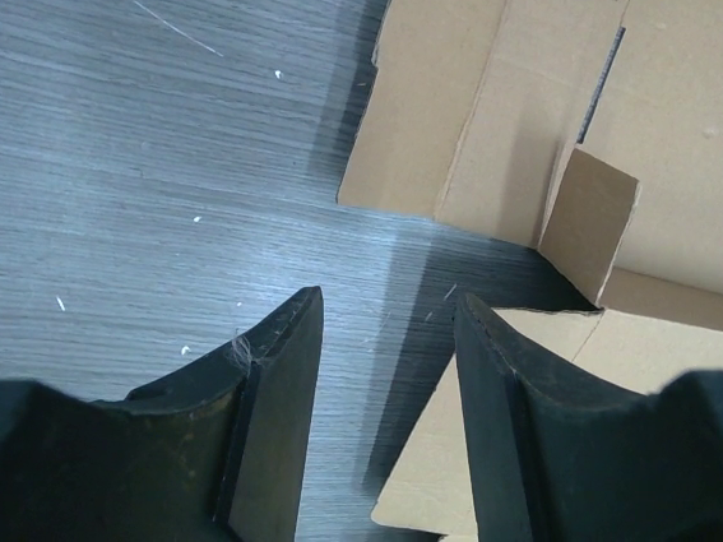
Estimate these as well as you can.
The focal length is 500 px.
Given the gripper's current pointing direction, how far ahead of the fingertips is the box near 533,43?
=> 141 mm
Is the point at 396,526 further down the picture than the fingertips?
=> Yes
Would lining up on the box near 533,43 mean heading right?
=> Yes
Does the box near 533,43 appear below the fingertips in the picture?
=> No
